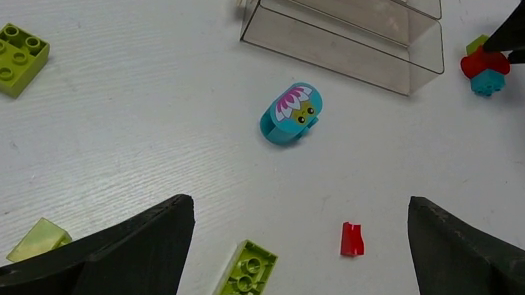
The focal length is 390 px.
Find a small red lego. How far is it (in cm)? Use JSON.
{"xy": [352, 236], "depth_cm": 38.7}
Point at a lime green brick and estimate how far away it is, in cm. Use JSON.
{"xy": [23, 51], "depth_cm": 29.9}
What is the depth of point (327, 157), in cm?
41.5
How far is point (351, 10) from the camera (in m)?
0.501
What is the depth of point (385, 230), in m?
0.418
